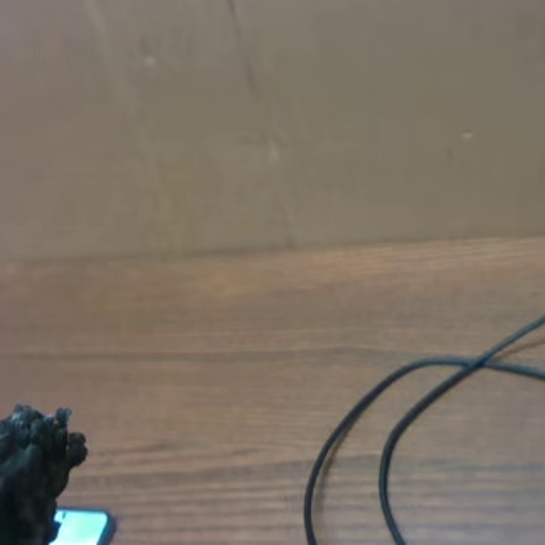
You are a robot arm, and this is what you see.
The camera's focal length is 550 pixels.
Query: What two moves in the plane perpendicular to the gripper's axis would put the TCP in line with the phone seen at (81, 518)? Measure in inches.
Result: left 7 inches and down 10 inches
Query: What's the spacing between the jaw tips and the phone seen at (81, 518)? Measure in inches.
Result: approx 14 inches
